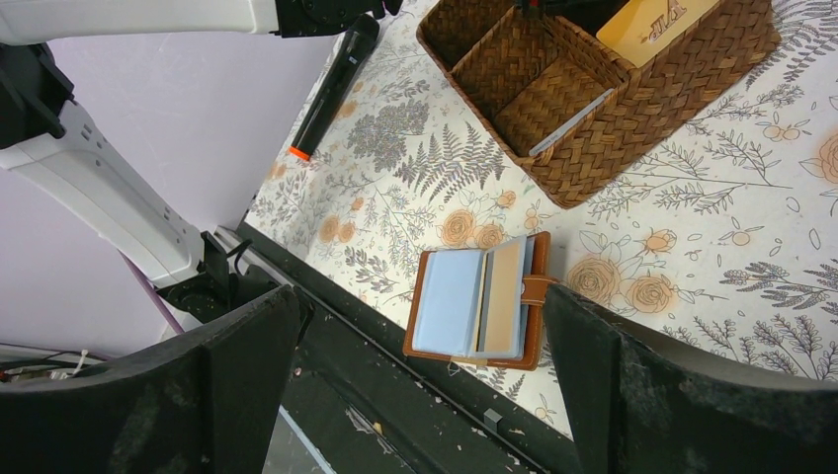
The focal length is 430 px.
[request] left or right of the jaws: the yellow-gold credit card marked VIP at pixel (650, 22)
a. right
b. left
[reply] a
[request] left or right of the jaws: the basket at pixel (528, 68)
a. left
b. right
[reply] b
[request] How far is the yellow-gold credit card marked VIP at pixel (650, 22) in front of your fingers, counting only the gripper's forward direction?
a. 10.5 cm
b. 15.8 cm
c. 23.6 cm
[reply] c
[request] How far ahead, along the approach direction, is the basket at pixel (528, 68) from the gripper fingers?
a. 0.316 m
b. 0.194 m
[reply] a
